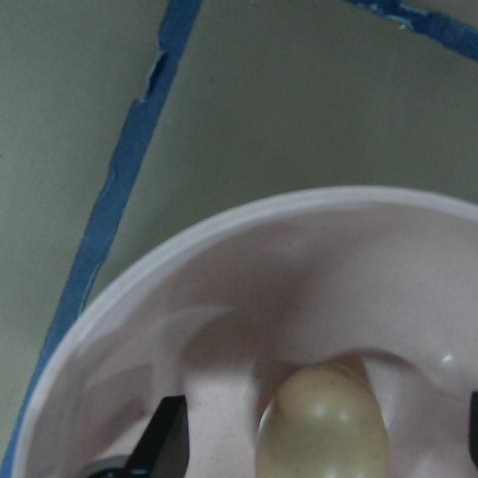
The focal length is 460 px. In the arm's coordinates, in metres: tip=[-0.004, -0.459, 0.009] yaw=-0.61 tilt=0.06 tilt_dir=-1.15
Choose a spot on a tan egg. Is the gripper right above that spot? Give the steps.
Tan egg: pixel (321, 424)
Going straight down, the gripper lands at: (325, 405)
Error right in the picture ≈ -0.004 m
Error up in the picture ≈ 0.004 m
Picture right, in the arm's axes = (cos(yaw), sin(yaw)) = (cos(-0.61), sin(-0.61)) = (0.820, -0.573)
Picture up, in the arm's axes = (-sin(yaw), cos(yaw)) = (0.573, 0.820)
Move = error right × picture right + error up × picture up = -0.004 × (0.820, -0.573) + 0.004 × (0.573, 0.820) = (-0.001, 0.006) m
New position = tip + move = (-0.004, -0.459) + (-0.001, 0.006) = (-0.005, -0.453) m
Length of the move = √((-0.001)² + 0.006²) = 0.006 m
Lined up (within 0.02 m)? 0.006 < 0.02, so yes
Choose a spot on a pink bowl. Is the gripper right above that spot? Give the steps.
Pink bowl: pixel (367, 249)
Going straight down, the gripper lands at: (325, 405)
Error right in the picture ≈ 0.015 m
Error up in the picture ≈ 0.054 m
Picture right, in the arm's axes = (cos(yaw), sin(yaw)) = (cos(-0.61), sin(-0.61)) = (0.820, -0.573)
Picture up, in the arm's axes = (-sin(yaw), cos(yaw)) = (0.573, 0.820)
Move = error right × picture right + error up × picture up = 0.015 × (0.820, -0.573) + 0.054 × (0.573, 0.820) = (0.043, 0.036) m
New position = tip + move = (-0.004, -0.459) + (0.043, 0.036) = (0.039, -0.423) m
Length of the move = √(0.043² + 0.036²) = 0.056 m
Lined up (within 0.02 m)? 0.056 ≥ 0.02, so no
